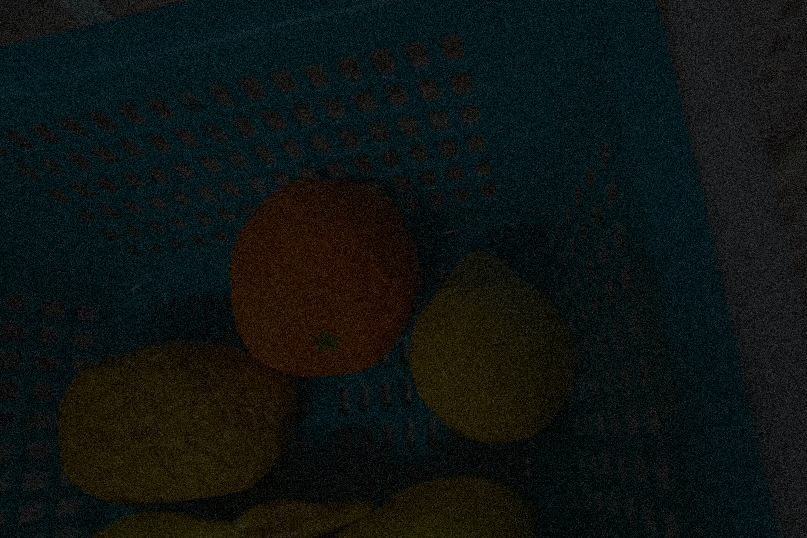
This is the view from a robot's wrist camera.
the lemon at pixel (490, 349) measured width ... 52 millimetres
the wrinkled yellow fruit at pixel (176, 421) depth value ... 187 millimetres
